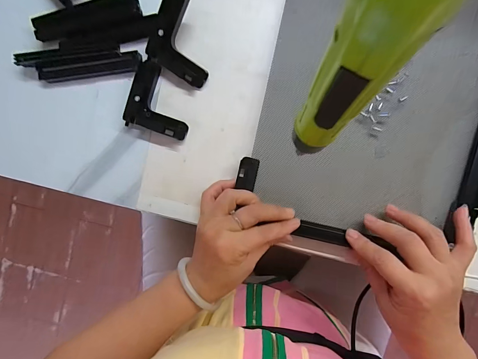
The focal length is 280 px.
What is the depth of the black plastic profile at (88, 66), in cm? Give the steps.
Edges: (37, 73), (141, 59)
Physical span ~ 12.6 cm
Apparent span = sqrt((141 - 37)**2 + (73 - 59)**2) = 105 px
Depth = focal length * physical span / apparent span = 280 * 12.6 / 105 = 33.6 cm
